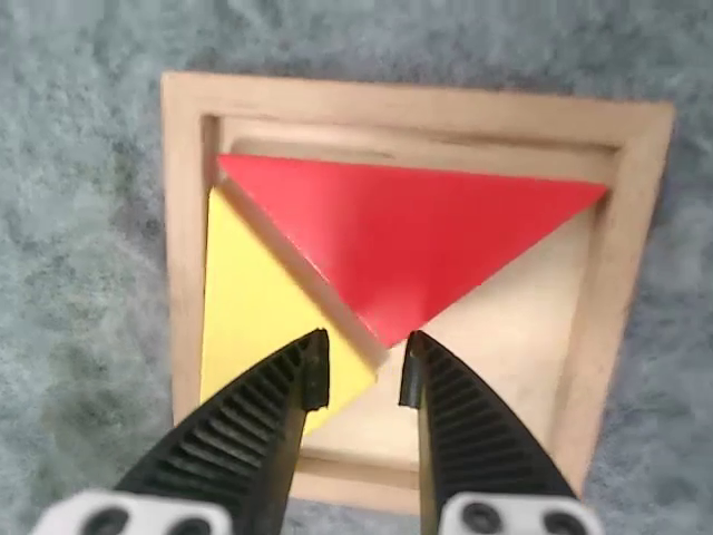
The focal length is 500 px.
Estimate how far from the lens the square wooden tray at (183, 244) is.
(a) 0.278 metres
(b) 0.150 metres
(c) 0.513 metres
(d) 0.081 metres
b
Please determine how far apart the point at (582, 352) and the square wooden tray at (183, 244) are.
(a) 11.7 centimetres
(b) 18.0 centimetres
a
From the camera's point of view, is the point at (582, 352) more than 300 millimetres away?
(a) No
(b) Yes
a
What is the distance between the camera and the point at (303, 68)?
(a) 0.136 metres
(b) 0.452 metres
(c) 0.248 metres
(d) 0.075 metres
a
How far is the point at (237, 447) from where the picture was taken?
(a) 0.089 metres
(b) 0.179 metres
a
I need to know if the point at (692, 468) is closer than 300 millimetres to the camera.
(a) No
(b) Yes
b
